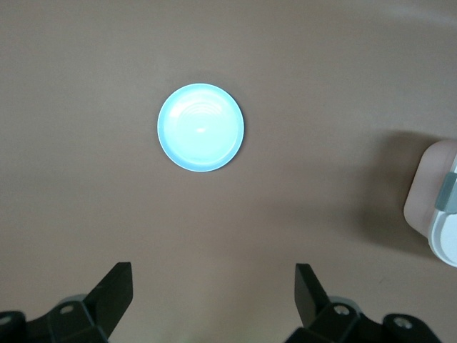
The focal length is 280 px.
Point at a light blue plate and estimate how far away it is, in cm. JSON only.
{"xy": [201, 125], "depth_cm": 59.7}
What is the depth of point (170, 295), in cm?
67.2
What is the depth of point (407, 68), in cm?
56.0
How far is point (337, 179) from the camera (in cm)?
60.5
